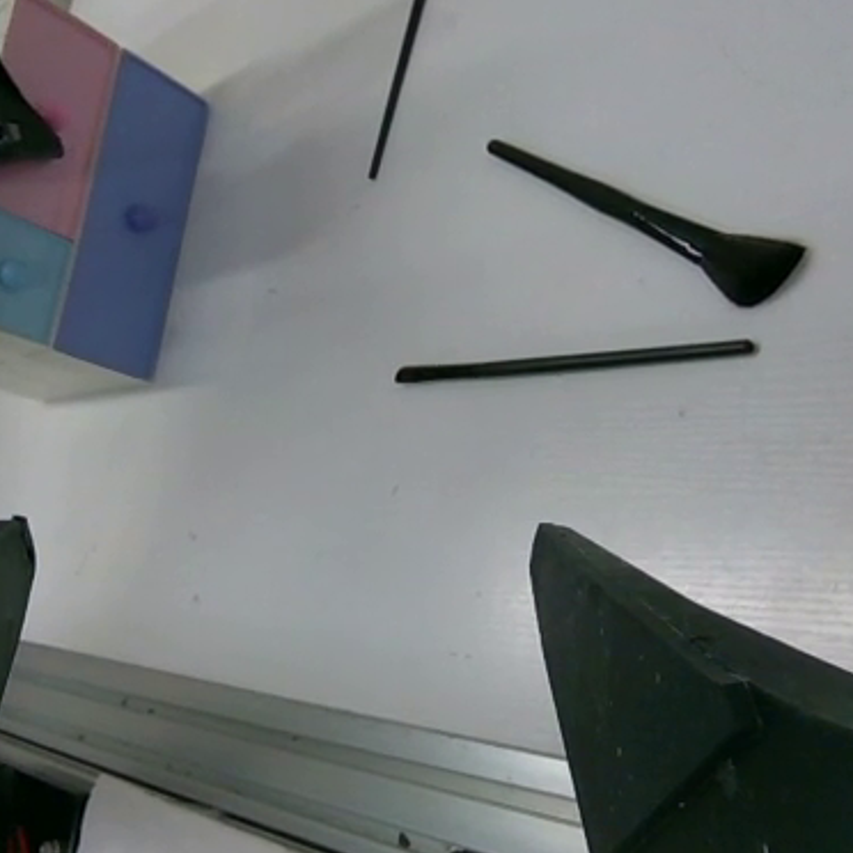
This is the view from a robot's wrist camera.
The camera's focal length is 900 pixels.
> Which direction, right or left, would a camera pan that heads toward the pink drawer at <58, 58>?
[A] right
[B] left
[B]
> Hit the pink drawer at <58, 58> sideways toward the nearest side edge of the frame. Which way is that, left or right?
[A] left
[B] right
[A]
